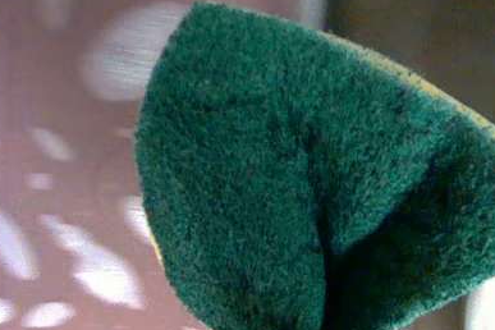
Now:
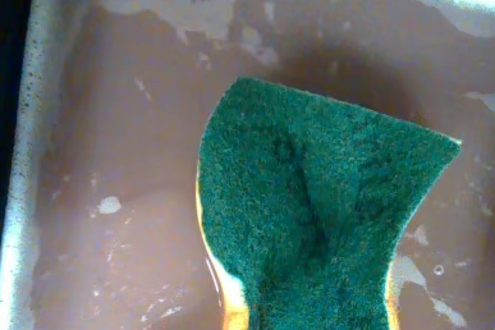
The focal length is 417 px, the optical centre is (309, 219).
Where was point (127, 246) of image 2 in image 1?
out of view
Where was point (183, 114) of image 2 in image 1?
[22, 61]
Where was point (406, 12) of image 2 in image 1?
out of view
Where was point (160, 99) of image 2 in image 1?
[0, 49]
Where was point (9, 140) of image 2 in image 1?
out of view
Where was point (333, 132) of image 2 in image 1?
moved
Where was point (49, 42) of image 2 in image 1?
out of view
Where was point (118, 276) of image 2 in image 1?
out of view
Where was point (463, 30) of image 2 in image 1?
out of view
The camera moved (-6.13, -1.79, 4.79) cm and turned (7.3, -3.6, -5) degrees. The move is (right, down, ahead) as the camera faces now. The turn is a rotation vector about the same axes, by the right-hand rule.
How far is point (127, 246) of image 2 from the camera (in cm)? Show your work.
Match in image 1: out of view, so can't triangulate
Depth ≈ 14.1 cm
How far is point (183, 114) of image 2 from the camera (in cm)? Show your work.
Match in image 1: (22, 61)
Lens distortion: small
Corrected for the turn = (22, 61) rotated by (-7.3, 3.6, 5) degrees = (81, 103)
Parallax in x = 81 − 183 = -102 px
Pixels from centre = 81 − 309 = -228 px
Depth = (focal length × move right − pixels from centre × move ahead) / parallax = (417 × (-6.13) − (-228) × 4.79) / (-102) = (-2556.21 − (-1092.12)) / (-102) = -1464.09 / (-102) = 14.4 cm
